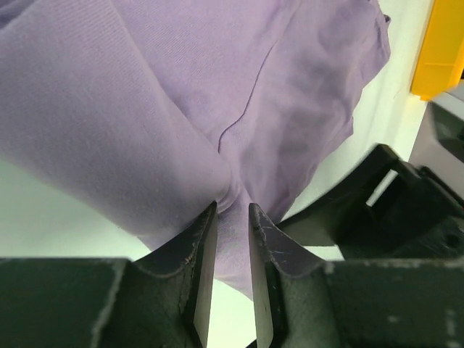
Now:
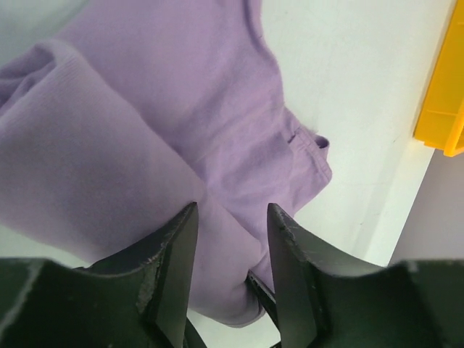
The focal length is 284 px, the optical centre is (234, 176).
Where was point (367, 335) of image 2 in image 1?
on the gripper
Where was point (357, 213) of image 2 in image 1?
hidden
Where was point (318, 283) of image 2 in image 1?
on the gripper
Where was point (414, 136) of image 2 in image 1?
[411, 91]
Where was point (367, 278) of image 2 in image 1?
on the gripper
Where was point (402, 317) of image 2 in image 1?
on the gripper
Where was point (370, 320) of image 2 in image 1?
on the gripper
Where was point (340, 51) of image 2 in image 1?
out of view
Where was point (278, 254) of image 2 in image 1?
on the gripper
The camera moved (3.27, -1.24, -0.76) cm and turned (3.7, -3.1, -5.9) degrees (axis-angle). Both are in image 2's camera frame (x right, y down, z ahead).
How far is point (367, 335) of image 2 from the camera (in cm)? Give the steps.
Same point in image 1: it moves with the camera, so can't triangulate
Depth ≈ 4.2 cm
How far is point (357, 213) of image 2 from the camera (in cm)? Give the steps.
Same point in image 1: hidden, so can't triangulate
Depth ≈ 41.7 cm
